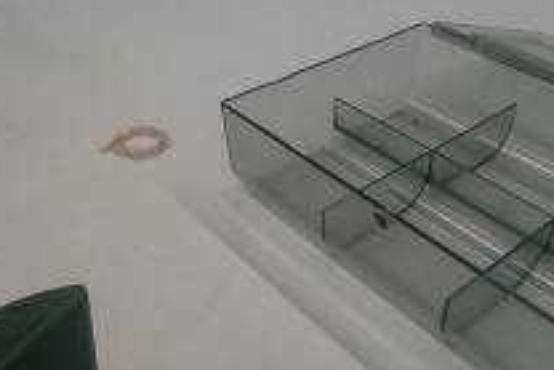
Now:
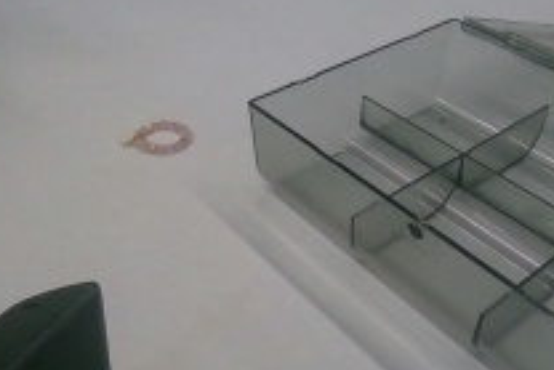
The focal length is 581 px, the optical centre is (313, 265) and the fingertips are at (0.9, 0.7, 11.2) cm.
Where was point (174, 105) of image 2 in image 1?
[151, 112]
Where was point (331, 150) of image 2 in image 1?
[306, 150]
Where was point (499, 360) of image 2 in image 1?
[467, 346]
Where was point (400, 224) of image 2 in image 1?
[369, 216]
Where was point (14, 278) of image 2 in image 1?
out of view
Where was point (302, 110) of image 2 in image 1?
[275, 111]
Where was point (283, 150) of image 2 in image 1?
[257, 150]
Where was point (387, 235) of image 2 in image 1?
[359, 230]
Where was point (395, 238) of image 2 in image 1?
[368, 233]
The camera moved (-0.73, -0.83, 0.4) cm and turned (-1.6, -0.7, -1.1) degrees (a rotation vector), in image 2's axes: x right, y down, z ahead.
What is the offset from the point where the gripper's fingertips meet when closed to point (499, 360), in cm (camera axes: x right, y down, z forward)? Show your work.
Same point in image 1: (467, 346)
Lens distortion: small
Without the rotation = (467, 346) rotated by (1.6, 0.7, 1.1) degrees = (473, 333)
Disparity in y = 333 - 360 = -27 px
Pixels from centre = 333 - 265 = 68 px
Depth = (focal length * move down - pixels from centre * move ahead) / disparity = (581 * (-0.83) - 68 * 0.4) / (-27) = (-482.23 - 27.2) / (-27) = -509.43 / (-27) = 18.9 cm
Right of the camera = (x - centre x) * depth / focal length = (499 - 313) * 18.9 / 581 = 6.1 cm
Down from the camera = (y - centre y) * depth / focal length = (360 - 265) * 18.9 / 581 = 3.1 cm
From the fingertips = (right, down, depth) - fingertips = (6.1, 3.1, 18.9) - (0.9, 0.7, 11.2) = (5.2, 2.4, 7.7) cm
Between the fingers? no
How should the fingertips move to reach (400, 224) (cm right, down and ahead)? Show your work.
Same point in image 1: (369, 216)
Lens distortion: small
Without the rotation = (369, 216) rotated by (1.6, 0.7, 1.1) degrees = (377, 201)
Disparity in x = 377 - 400 = -23 px
Pixels from centre = 377 - 313 = 64 px
Depth = (focal length * move right - pixels from centre * move ahead) / disparity = (581 * (-0.73) - 64 * 0.4) / (-23) = (-424.13 - 25.6) / (-23) = -449.73 / (-23) = 19.6 cm
Right of the camera = (x - centre x) * depth / focal length = (400 - 313) * 19.6 / 581 = 2.9 cm
Down from the camera = (y - centre y) * depth / focal length = (224 - 265) * 19.6 / 581 = -1.4 cm
From the fingertips = (right, down, depth) - fingertips = (2.9, -1.4, 19.6) - (0.9, 0.7, 11.2) = (2.0, -2.1, 8.4) cm
Between the fingers? no
